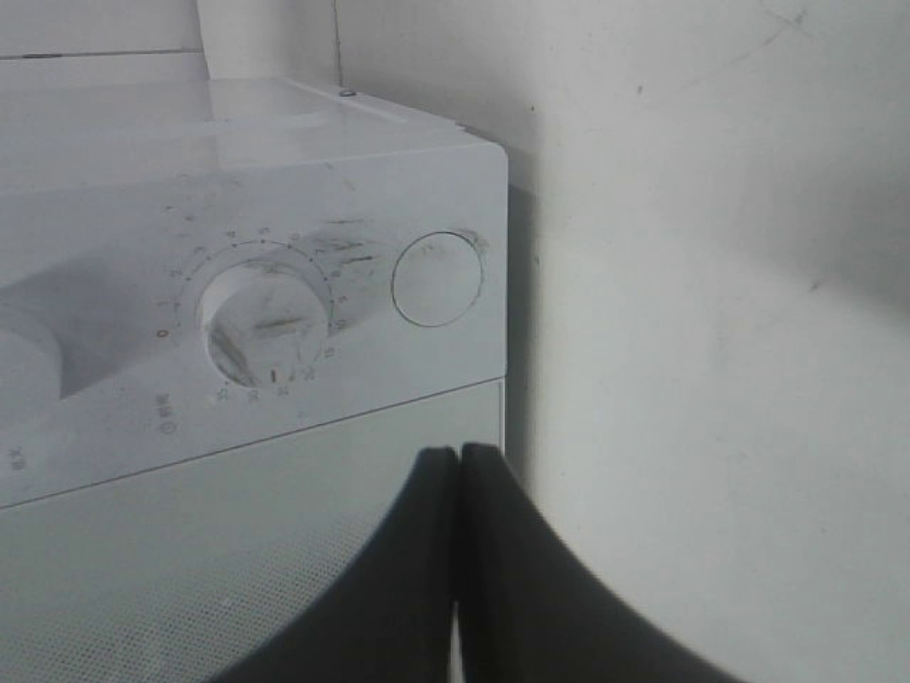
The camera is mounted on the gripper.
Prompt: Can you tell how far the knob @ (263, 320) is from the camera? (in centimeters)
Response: 21.3 cm

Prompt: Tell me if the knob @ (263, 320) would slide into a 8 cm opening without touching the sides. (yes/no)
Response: yes

